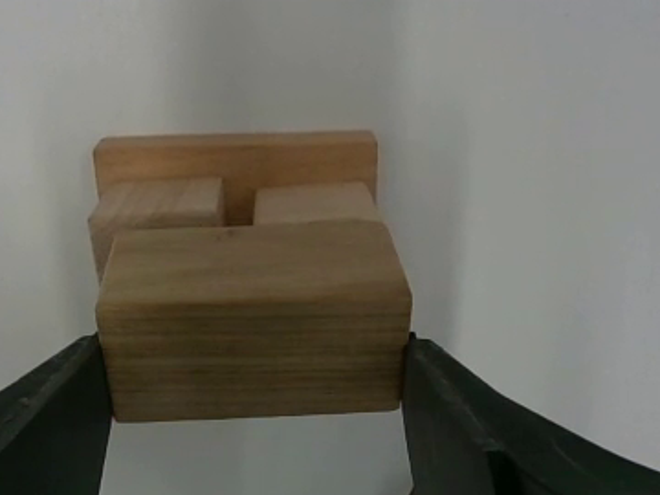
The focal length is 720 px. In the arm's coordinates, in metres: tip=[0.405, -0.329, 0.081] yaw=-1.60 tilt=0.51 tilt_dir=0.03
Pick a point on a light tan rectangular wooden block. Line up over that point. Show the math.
Light tan rectangular wooden block: at (239, 321)
Where the gripper would land: (256, 356)
Gap right in the picture ~ -0.002 m
Gap up in the picture ~ 0.012 m
Picture right, in the arm's axes = (cos(yaw), sin(yaw)) = (cos(-1.60), sin(-1.60)) = (-0.029, -1.000)
Picture up, in the arm's axes = (-sin(yaw), cos(yaw)) = (1.000, -0.029)
Move = gap right * picture right + gap up * picture up = -0.002 * (-0.029, -1.000) + 0.012 * (1.000, -0.029) = (0.012, 0.002) m
Target = tip + move = (0.405, -0.329) + (0.012, 0.002) = (0.417, -0.327) m
Length of the move = sqrt(0.012**2 + 0.002**2) = 0.012 m
Lined up to begin with (within 0.02 m)? 0.012 < 0.02, so yes
